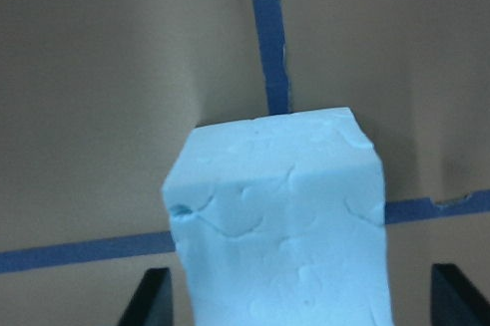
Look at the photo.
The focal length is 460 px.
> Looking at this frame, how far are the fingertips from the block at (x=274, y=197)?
Roughly 2.1 inches
